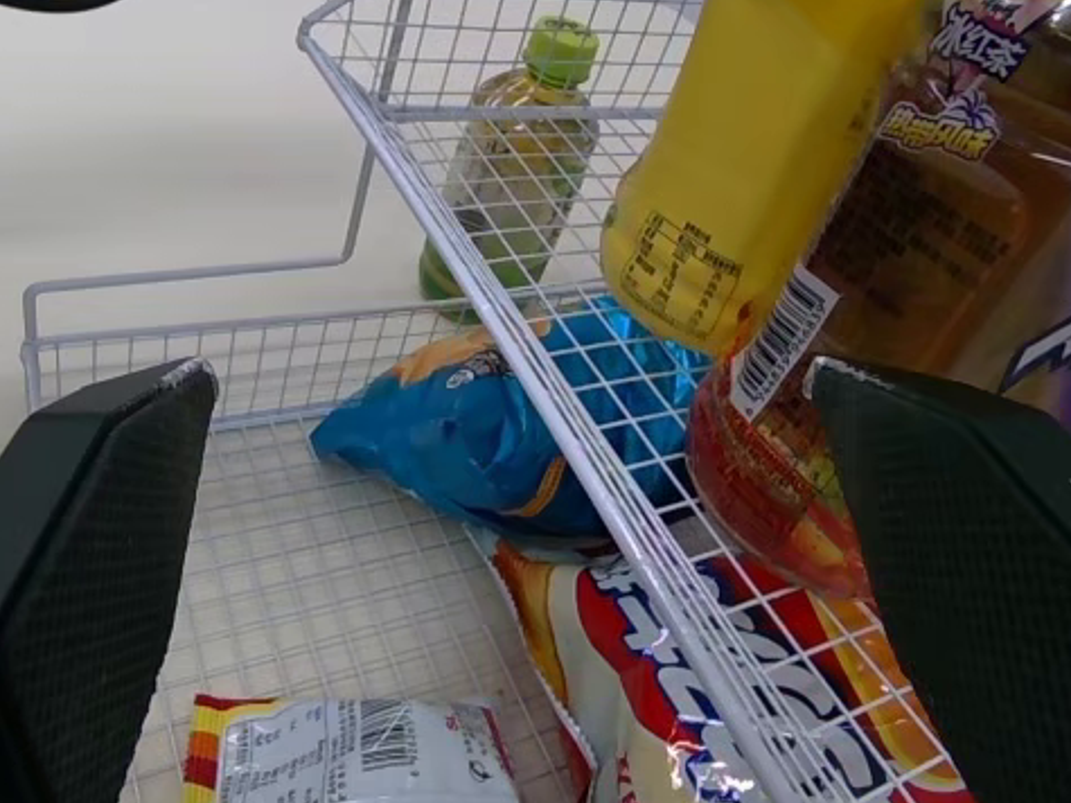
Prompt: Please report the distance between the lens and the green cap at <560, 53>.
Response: 36.5 cm

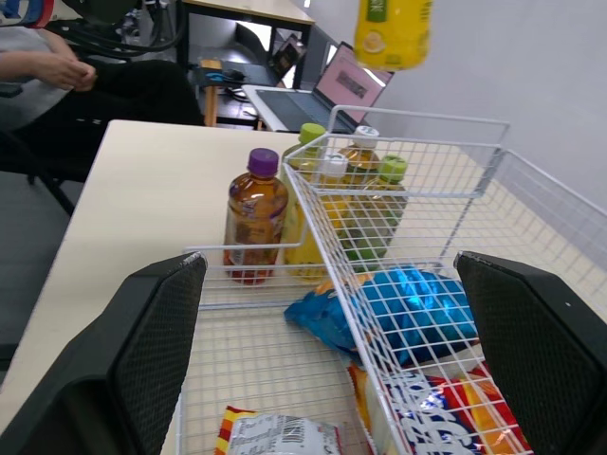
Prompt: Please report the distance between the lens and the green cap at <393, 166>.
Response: 38.6 cm

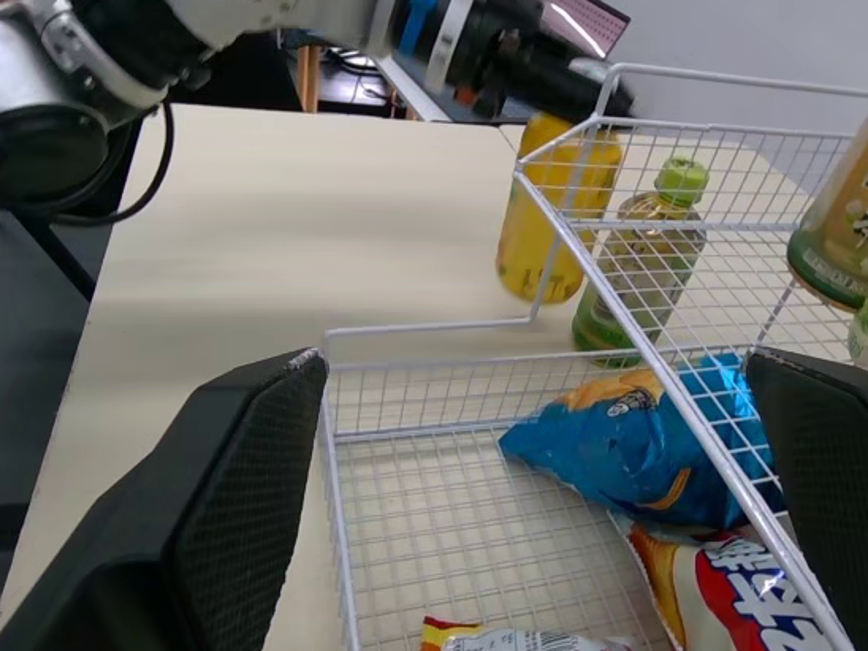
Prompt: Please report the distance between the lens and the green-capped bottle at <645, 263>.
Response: 38.2 cm

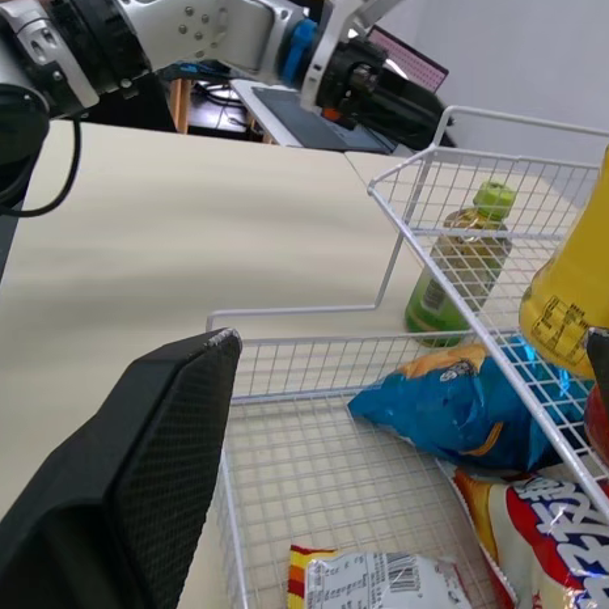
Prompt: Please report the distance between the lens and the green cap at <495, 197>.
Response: 38.4 cm

